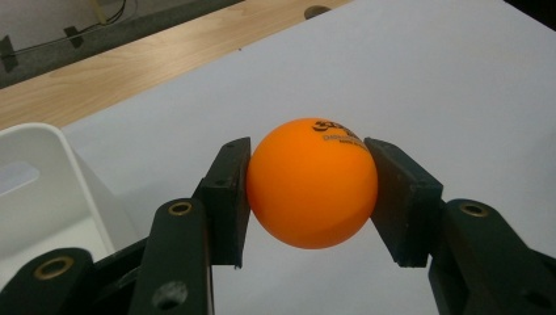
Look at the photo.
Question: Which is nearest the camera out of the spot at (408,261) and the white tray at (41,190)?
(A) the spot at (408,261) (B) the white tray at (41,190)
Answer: A

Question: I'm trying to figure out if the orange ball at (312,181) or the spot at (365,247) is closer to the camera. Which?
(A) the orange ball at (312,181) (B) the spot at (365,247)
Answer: A

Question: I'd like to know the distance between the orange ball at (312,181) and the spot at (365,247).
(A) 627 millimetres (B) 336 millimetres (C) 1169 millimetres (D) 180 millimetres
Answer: D

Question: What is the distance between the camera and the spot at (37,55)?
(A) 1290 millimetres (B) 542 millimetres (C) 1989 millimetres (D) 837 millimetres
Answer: A

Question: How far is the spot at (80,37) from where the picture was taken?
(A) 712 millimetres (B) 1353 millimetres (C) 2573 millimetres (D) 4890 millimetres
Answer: B

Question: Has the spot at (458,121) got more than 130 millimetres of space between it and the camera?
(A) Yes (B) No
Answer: A

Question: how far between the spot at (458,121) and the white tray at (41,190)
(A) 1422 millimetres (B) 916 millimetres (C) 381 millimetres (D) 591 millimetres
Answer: C

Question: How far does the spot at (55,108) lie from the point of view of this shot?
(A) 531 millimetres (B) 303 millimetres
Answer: B

